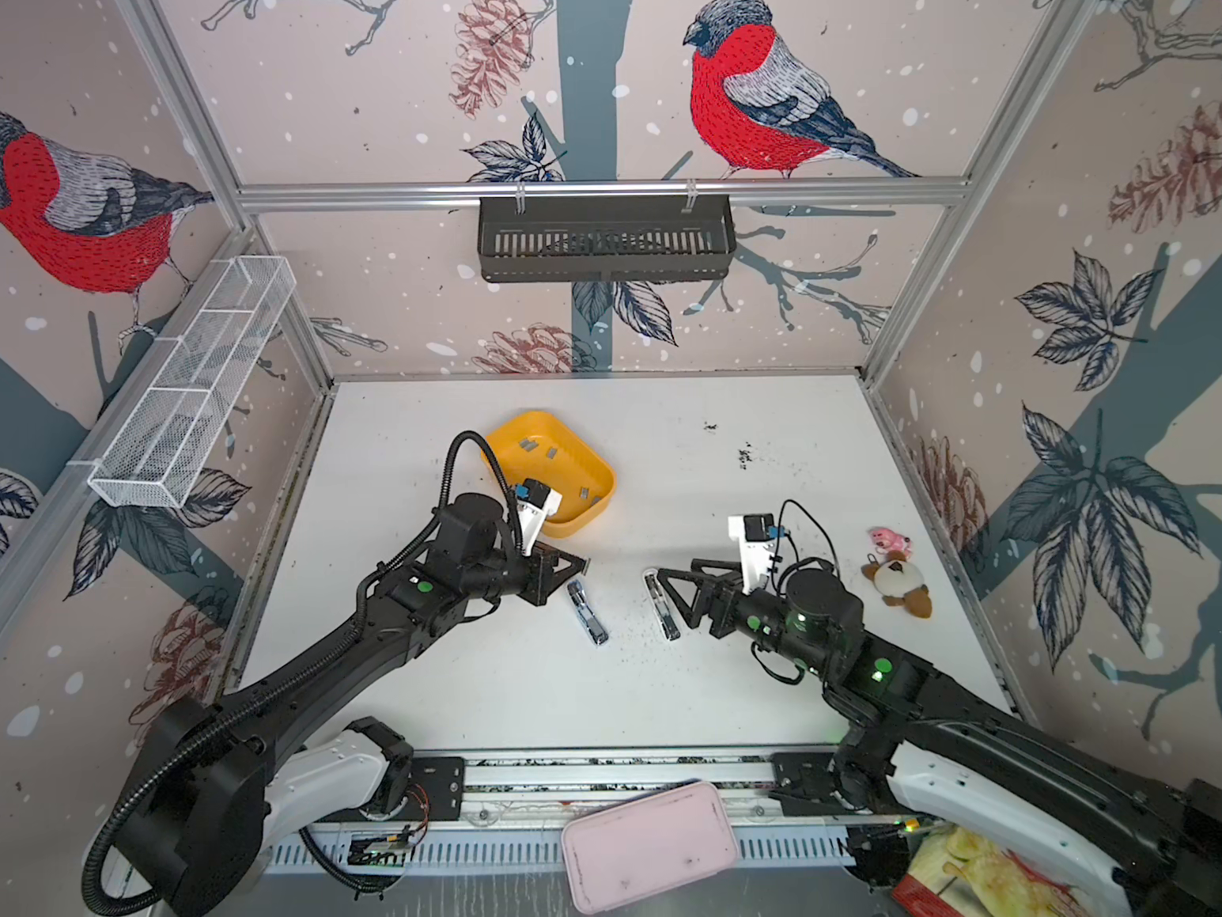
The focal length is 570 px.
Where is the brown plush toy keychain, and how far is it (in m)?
(888, 570), 0.916 m
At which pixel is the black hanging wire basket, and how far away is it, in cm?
(569, 240), 107.4 cm
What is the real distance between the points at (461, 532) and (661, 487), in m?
0.521
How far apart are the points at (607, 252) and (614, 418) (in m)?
0.320
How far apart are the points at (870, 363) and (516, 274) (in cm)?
80.3
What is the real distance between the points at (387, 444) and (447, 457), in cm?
55.0
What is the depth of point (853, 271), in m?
1.088
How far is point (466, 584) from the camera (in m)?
0.657
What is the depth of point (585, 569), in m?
0.775
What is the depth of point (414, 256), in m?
1.071
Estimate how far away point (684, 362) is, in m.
1.252
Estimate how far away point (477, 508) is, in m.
0.646
